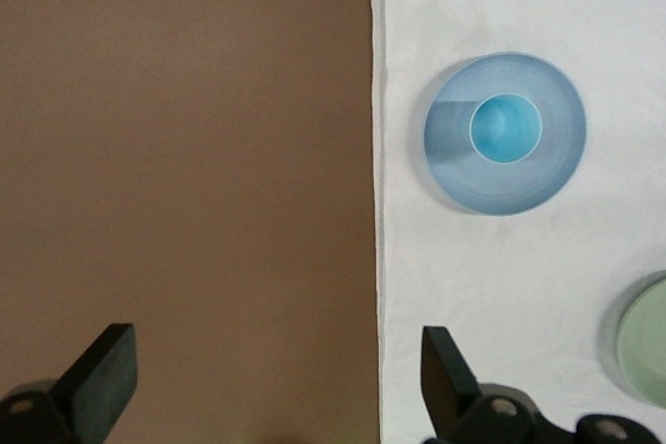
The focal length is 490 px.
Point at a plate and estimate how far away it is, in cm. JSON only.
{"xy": [555, 173], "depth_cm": 61.0}
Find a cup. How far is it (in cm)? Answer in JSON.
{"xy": [503, 127], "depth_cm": 59.9}
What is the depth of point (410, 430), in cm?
66.6
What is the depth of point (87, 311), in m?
0.65
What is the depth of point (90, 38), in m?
0.60
